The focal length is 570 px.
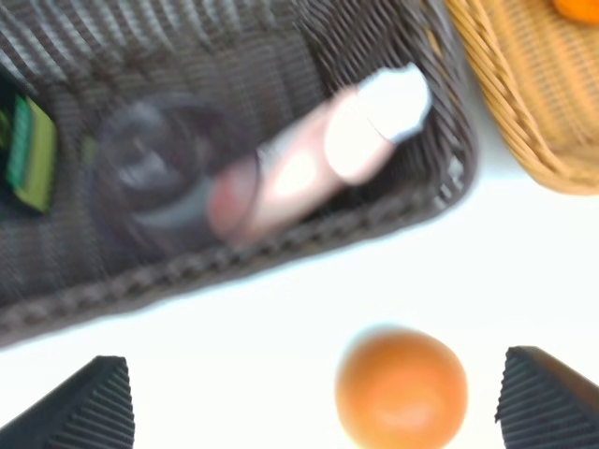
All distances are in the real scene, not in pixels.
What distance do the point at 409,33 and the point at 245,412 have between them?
19.7cm

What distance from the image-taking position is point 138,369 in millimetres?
294

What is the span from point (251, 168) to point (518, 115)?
0.403ft

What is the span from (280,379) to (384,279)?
0.249 ft

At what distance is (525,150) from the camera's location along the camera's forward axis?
0.836 ft

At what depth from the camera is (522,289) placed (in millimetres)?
305

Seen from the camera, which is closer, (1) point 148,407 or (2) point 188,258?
(2) point 188,258

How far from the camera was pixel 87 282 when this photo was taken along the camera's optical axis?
30.2cm

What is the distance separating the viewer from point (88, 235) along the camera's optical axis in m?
0.308

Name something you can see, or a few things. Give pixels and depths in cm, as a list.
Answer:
- peach (401, 385): 25.2 cm

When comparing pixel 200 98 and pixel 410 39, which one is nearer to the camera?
pixel 410 39

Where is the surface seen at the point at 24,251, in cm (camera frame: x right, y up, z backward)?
(-14.9, -1.2, -30.6)

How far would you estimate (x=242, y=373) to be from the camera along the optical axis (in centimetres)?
29.5

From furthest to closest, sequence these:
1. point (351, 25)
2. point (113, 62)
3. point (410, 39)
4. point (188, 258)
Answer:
1. point (113, 62)
2. point (351, 25)
3. point (410, 39)
4. point (188, 258)

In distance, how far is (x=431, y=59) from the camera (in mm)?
229

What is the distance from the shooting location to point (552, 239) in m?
0.310

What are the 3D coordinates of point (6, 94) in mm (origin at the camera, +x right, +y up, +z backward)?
(-134, 60, -258)

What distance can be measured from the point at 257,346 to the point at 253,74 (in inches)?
6.09
